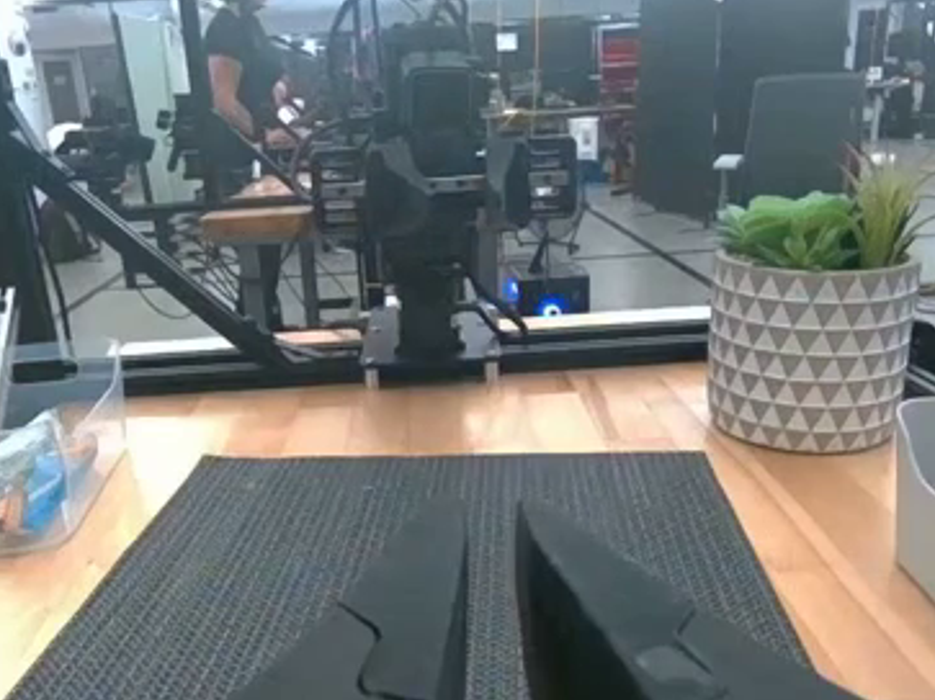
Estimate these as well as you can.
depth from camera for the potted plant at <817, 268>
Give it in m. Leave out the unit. 0.537
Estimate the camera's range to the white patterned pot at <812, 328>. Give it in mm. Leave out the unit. 530
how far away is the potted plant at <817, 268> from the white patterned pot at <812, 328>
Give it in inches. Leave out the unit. 1.6
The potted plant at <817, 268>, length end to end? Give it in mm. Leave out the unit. 172
